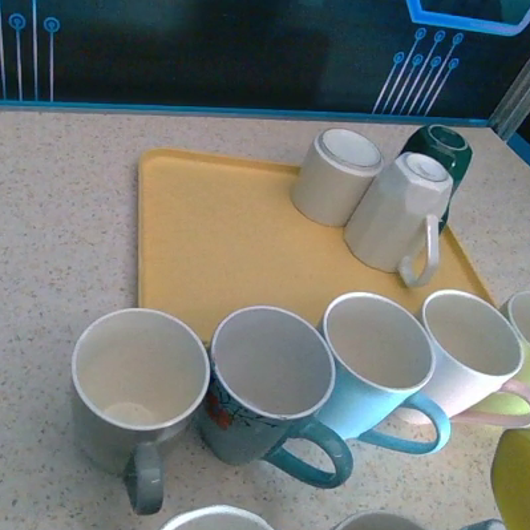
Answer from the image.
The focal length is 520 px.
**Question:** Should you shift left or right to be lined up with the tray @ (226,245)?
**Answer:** left

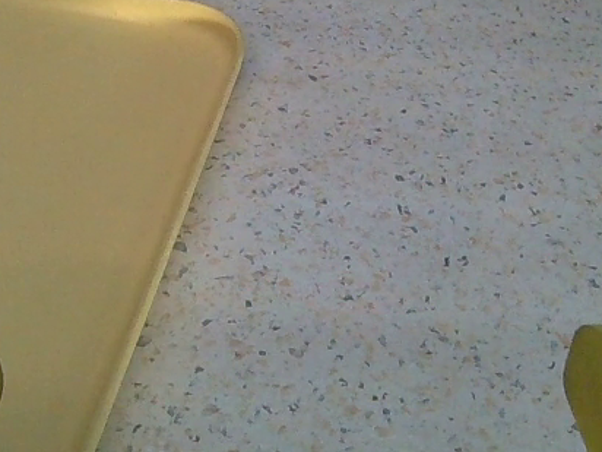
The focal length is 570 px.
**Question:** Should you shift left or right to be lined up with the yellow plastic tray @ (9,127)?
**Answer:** left

